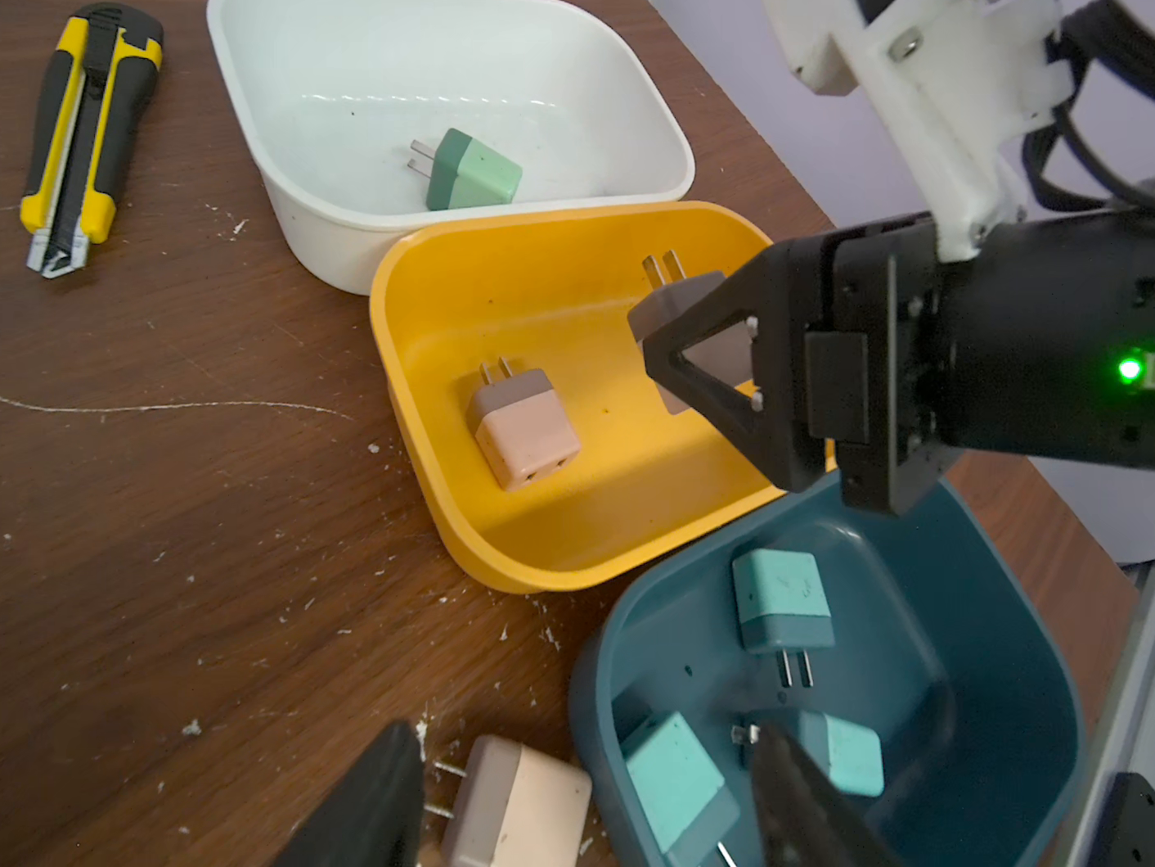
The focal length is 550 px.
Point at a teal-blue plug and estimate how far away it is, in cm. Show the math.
Pixel: (782, 602)
Edge pixels: (740, 624), (829, 610)
Size in pixels = √((829 − 740)² + (624 − 610)²) = 90 px
Actual size ≈ 4.7 cm
Distance = focal length × actual size ÷ size in pixels = 550 × 4.7 ÷ 90 = 28.7 cm
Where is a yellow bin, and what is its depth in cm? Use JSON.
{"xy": [525, 288], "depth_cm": 30.6}
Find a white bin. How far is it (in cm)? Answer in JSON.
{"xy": [361, 63], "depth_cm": 33.3}
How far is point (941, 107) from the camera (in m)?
0.14
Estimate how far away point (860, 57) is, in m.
0.15
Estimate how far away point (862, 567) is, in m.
0.34
